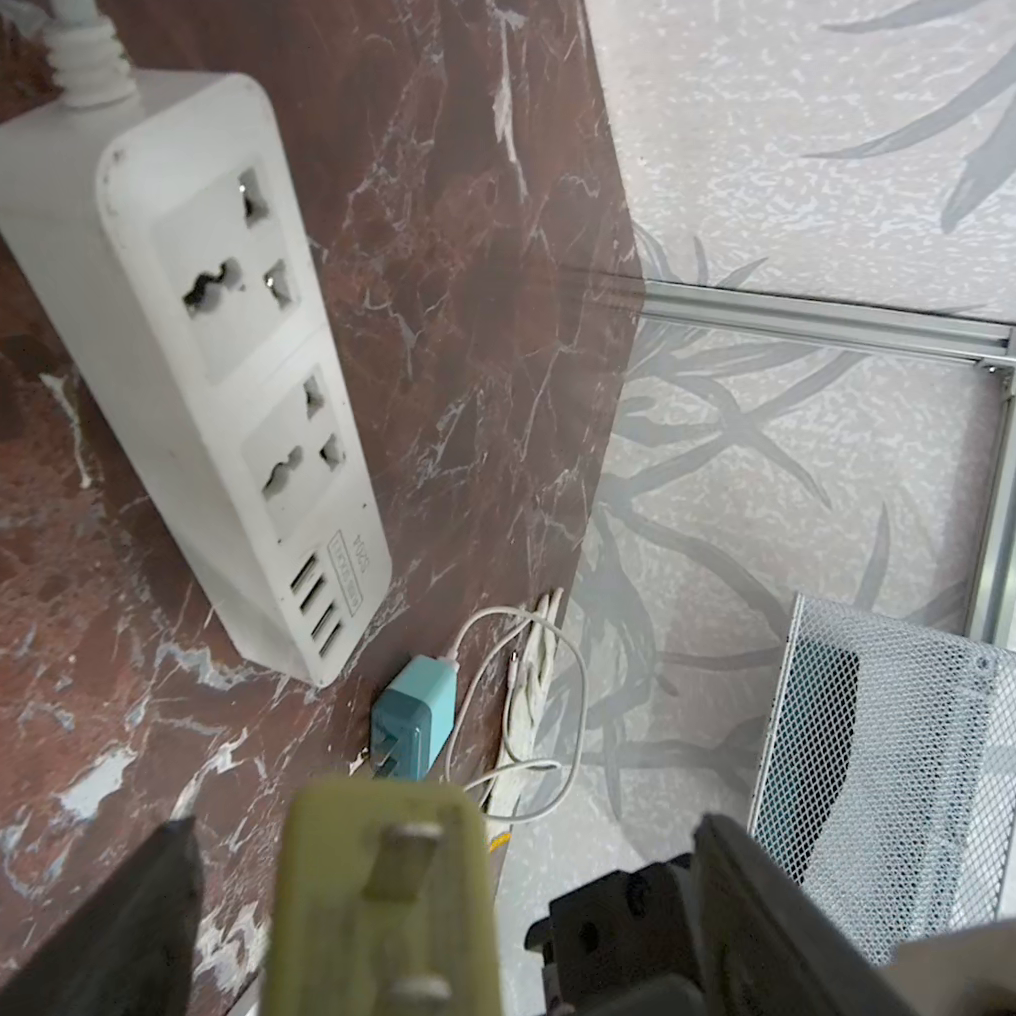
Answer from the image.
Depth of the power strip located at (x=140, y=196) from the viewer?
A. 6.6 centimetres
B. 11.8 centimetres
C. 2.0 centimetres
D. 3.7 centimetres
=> B
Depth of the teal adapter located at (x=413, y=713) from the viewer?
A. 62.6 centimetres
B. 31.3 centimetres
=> B
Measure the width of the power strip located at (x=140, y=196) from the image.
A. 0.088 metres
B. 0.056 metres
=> B
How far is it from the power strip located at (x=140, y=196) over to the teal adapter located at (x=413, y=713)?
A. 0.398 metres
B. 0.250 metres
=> B
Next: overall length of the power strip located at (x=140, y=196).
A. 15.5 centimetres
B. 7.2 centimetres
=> A
